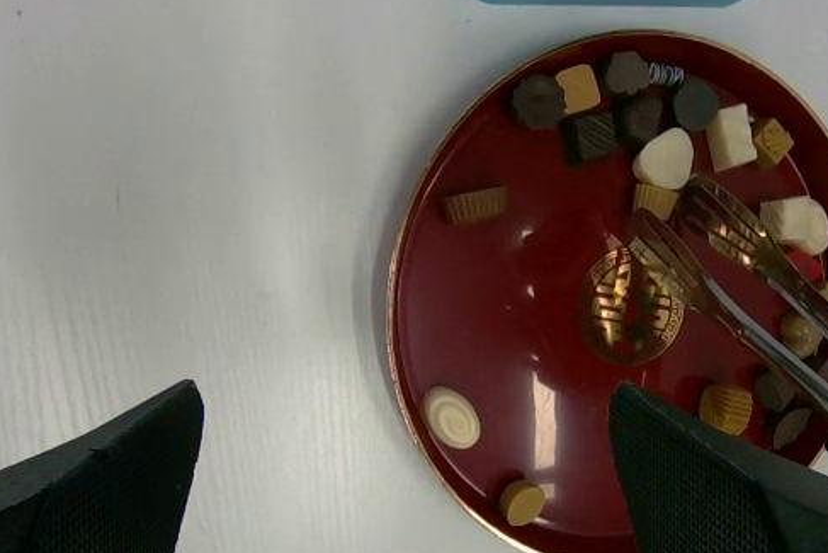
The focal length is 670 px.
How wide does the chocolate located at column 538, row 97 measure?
About 2.9 centimeters.
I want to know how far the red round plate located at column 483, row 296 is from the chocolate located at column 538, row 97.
About 10.8 centimeters.
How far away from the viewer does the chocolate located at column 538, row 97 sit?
About 34.6 centimeters.
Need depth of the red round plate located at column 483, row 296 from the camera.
About 36.8 centimeters.
